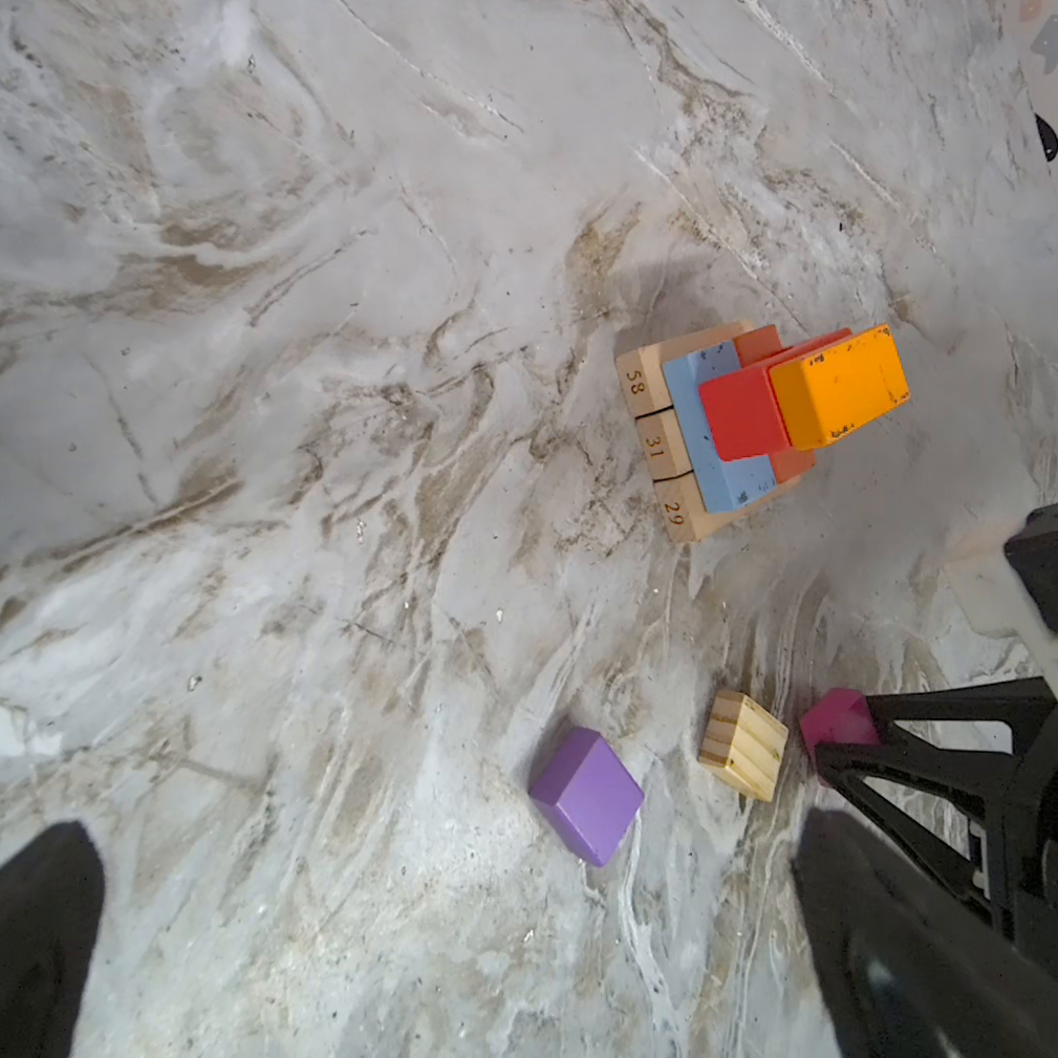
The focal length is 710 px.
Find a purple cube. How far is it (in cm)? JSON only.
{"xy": [587, 793], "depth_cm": 24.3}
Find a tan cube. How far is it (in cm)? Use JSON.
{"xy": [741, 750], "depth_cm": 28.3}
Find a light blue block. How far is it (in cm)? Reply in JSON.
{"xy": [734, 483], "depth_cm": 28.2}
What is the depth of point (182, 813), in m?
0.195
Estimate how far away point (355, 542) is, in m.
0.230
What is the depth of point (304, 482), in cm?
22.5
